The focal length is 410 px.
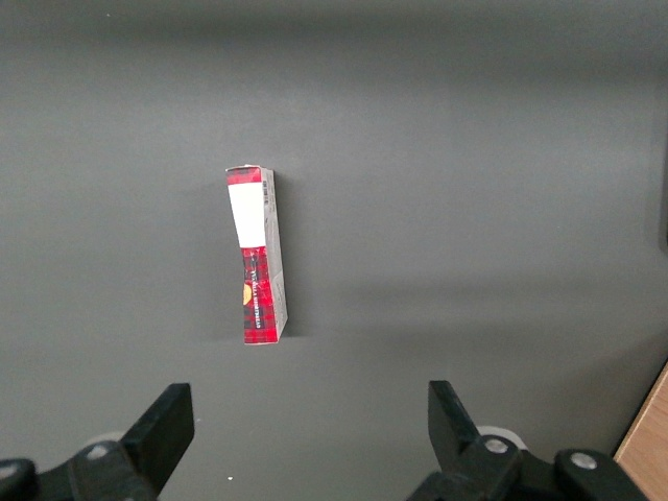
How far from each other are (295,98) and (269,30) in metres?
0.084

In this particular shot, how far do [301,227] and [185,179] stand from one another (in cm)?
16.0

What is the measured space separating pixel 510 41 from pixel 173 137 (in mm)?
431

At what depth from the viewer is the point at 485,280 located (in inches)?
21.40

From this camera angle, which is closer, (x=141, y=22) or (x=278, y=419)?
(x=141, y=22)

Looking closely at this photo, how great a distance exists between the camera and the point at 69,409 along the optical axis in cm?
58.1

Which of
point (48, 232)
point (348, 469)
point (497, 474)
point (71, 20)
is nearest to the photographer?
point (497, 474)

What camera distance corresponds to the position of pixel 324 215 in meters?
0.526

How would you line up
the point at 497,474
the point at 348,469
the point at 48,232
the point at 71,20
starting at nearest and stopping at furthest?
the point at 497,474 < the point at 71,20 < the point at 48,232 < the point at 348,469

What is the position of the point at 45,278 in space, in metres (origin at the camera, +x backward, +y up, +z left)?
(-0.541, -0.030, 0.393)

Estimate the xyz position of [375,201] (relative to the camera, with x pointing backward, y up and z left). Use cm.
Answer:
(-52.4, 7.0, -5.0)

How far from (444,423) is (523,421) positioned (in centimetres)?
57.0

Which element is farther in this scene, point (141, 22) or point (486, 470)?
point (141, 22)

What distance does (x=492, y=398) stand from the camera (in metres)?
0.580

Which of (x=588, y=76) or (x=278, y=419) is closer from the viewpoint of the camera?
(x=588, y=76)

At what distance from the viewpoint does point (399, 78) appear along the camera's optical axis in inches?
19.51

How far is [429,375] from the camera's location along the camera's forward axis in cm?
59.1

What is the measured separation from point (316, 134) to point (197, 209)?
0.182 m

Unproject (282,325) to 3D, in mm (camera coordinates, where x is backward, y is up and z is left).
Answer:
(-540, -92, 73)

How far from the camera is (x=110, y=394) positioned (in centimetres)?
57.7

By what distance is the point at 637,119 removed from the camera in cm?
50.7

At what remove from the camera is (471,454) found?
0.307ft

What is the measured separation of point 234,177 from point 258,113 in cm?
9.8
